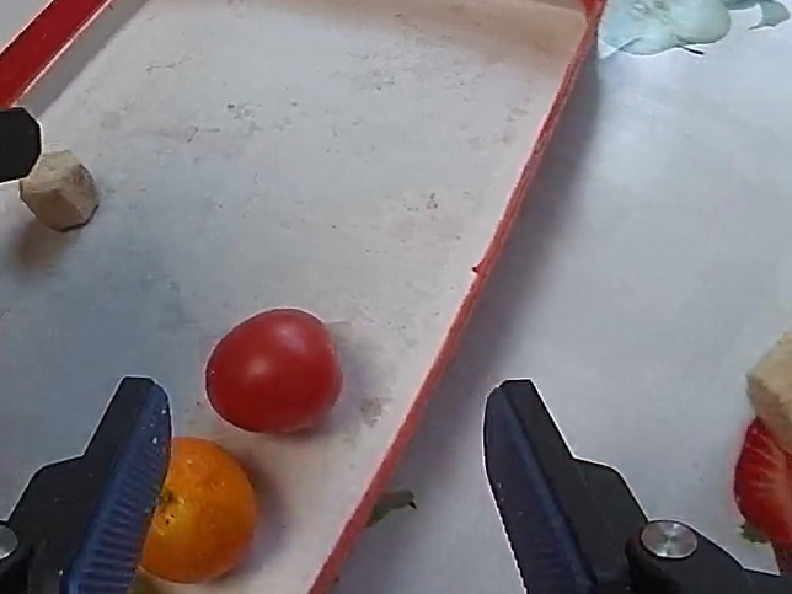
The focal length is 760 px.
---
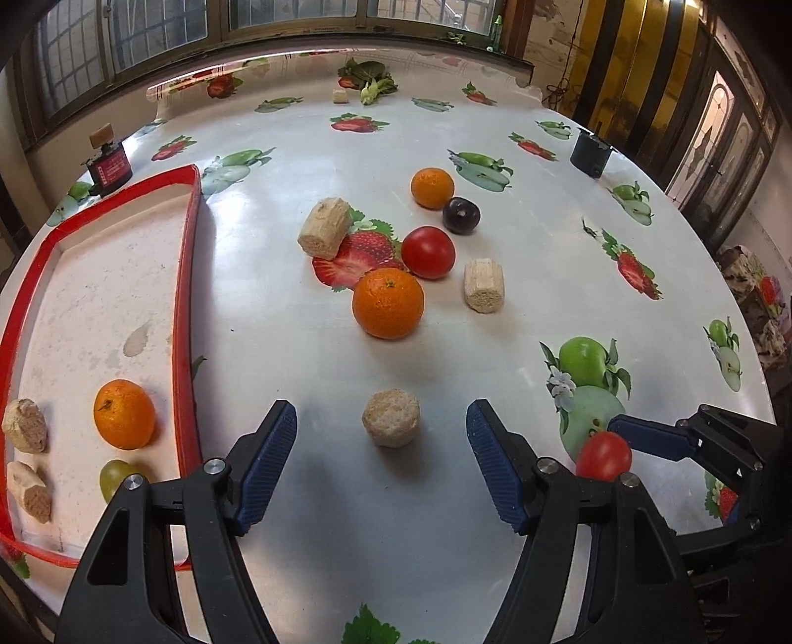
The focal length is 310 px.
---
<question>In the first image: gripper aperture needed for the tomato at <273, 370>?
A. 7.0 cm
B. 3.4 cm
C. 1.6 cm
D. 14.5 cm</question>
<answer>B</answer>
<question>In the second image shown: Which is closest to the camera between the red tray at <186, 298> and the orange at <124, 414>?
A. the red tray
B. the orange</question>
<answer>B</answer>
